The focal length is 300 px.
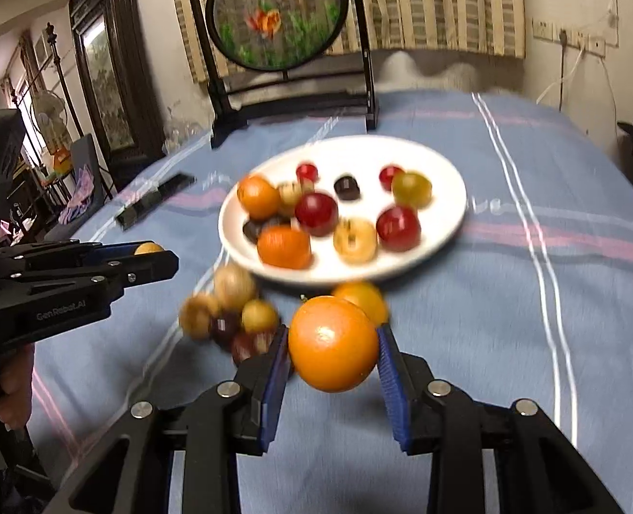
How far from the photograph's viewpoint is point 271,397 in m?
0.078

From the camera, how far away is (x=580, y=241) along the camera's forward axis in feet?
0.665

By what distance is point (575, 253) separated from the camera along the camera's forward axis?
7.73 inches

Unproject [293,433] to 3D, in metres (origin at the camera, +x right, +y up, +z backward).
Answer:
(-0.016, -0.110, -0.161)

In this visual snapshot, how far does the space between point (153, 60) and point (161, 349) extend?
175.0 cm

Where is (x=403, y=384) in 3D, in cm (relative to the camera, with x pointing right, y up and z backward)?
(2.5, -3.7, -7.8)

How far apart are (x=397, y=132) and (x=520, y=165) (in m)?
0.218

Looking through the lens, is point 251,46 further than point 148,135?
No

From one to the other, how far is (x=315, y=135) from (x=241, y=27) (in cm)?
30.0

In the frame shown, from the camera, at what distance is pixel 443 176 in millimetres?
293

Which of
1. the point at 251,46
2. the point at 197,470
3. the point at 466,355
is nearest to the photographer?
the point at 197,470

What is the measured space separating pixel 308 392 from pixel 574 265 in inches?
9.69

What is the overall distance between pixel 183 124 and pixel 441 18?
1.420 m

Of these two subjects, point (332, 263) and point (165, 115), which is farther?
point (165, 115)

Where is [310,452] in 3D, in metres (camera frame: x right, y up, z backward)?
(-0.005, -0.117, -0.150)

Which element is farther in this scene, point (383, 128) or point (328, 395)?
point (383, 128)

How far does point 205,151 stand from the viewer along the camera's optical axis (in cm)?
58.3

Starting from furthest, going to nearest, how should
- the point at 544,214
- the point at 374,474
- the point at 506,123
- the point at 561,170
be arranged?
the point at 506,123 > the point at 561,170 > the point at 544,214 > the point at 374,474

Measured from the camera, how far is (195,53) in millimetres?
1104

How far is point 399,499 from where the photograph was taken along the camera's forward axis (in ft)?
0.389

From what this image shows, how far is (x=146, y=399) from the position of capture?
0.634ft

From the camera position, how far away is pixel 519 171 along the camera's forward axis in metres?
0.303

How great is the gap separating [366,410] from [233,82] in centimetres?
149.9
